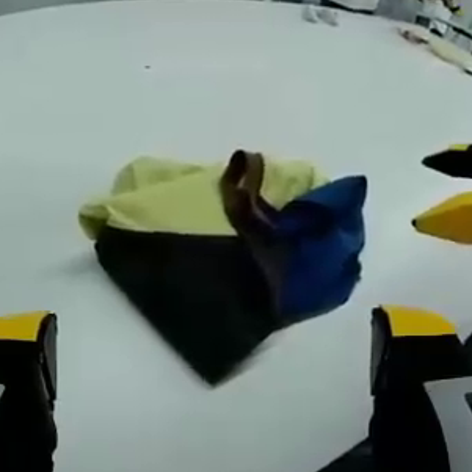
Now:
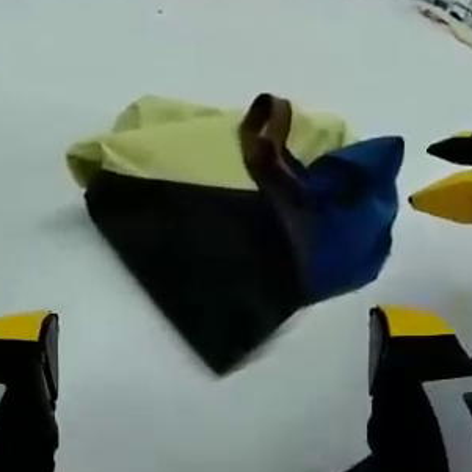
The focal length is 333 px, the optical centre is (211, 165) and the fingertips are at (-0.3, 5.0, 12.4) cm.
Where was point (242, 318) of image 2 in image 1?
[225, 341]
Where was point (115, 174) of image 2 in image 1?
[118, 230]
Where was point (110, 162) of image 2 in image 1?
[114, 220]
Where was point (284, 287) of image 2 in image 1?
[259, 315]
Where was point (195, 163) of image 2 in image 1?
[183, 216]
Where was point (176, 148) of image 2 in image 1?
[167, 204]
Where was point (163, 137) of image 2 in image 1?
[156, 195]
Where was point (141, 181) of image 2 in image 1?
[140, 233]
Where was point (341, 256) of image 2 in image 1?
[310, 285]
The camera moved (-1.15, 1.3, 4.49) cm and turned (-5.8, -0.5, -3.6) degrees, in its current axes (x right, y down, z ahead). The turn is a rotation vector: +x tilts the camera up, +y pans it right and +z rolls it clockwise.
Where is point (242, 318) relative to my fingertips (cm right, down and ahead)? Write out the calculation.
Same point in image 1: (225, 341)
Lens distortion: too large to triangulate
Estimated depth ≈ 17.5 cm
Right of the camera ≈ 1.7 cm
Down from the camera ≈ 8.7 cm
Offset = (right, down, depth) - fingertips = (1.7, 8.7, 17.5) - (-0.3, 5.0, 12.4) = (2.0, 3.7, 5.1) cm
Would closing now pinch that exact spot? no
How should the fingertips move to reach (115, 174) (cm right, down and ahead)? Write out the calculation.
Same point in image 1: (118, 230)
Lens distortion: too large to triangulate
Estimated depth ≈ 19.4 cm
Right of the camera ≈ -5.8 cm
Down from the camera ≈ 0.5 cm
Offset = (right, down, depth) - fingertips = (-5.8, 0.5, 19.4) - (-0.3, 5.0, 12.4) = (-5.5, -4.5, 7.0) cm
Would closing now pinch that exact spot? no
